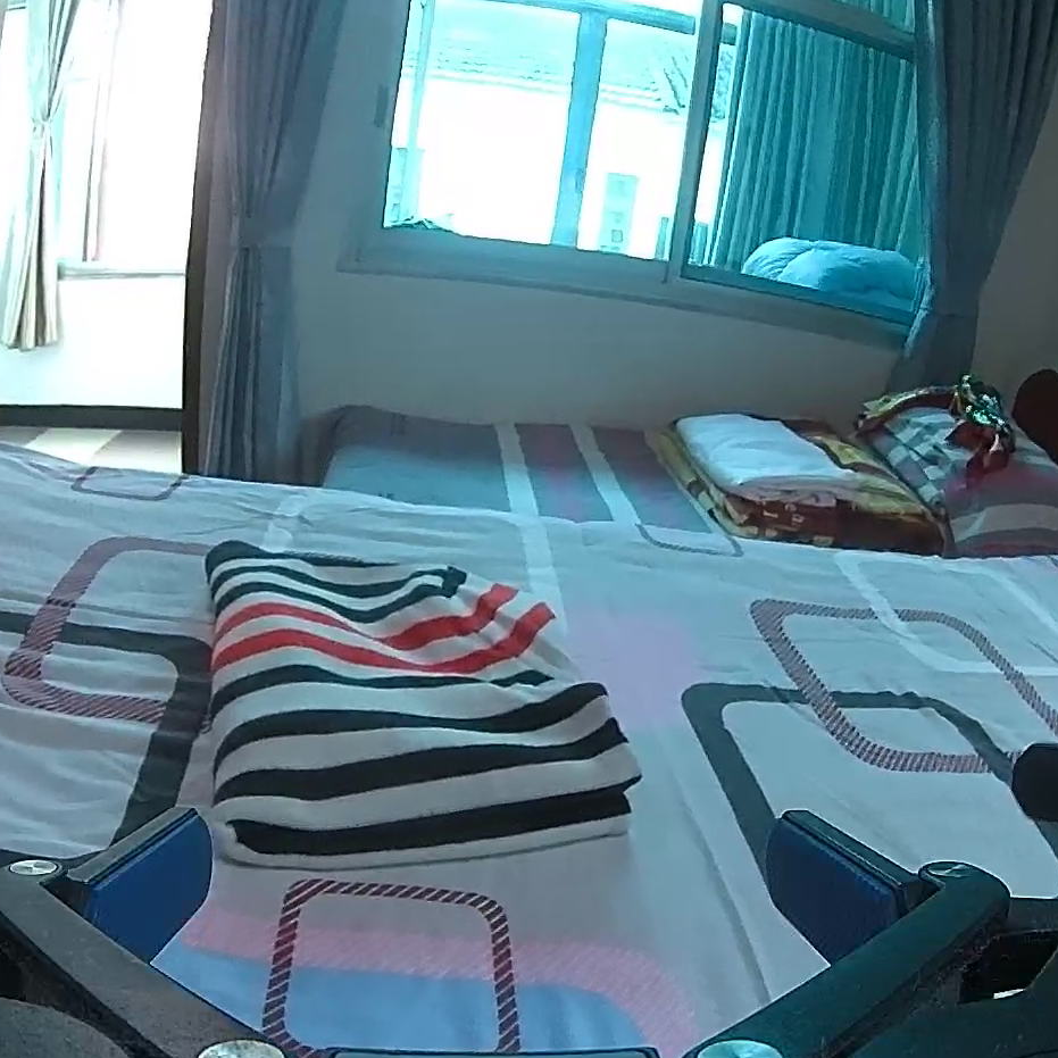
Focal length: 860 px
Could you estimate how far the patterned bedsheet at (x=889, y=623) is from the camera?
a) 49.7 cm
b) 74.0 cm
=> b) 74.0 cm
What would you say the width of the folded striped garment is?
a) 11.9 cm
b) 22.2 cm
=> b) 22.2 cm
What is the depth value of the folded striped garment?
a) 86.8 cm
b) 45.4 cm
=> b) 45.4 cm
